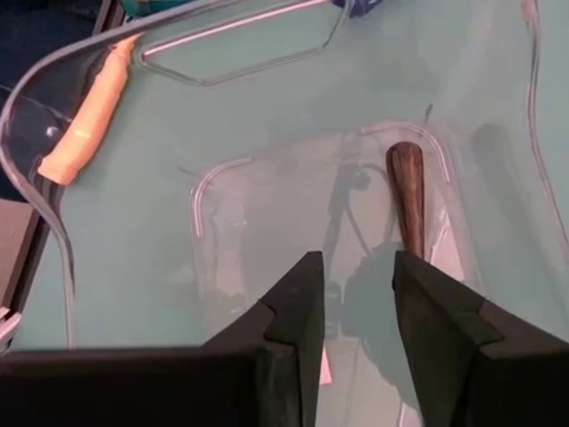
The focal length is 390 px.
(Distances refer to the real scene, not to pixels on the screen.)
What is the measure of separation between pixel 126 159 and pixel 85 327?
0.344 ft

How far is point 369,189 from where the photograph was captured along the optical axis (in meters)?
0.207

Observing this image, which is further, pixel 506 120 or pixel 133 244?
pixel 133 244

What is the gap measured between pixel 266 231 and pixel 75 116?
0.142 metres

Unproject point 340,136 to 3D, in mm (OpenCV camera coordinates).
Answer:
(32, -43, 216)

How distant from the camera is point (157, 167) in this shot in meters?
0.245

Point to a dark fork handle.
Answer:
(408, 196)

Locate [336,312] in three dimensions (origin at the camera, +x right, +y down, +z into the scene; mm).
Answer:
(28, 52, 202)

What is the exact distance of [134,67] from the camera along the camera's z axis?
0.841 feet

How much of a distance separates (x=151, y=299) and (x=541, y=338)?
0.700ft

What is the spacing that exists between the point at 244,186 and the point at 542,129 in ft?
0.535

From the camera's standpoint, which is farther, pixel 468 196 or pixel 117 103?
pixel 117 103

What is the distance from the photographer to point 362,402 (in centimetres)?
19.2

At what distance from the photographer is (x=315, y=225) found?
0.696ft

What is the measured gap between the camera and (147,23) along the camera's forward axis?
0.249 m

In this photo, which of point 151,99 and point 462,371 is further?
point 151,99

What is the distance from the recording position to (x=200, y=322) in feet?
0.730

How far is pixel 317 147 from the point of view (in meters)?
0.218
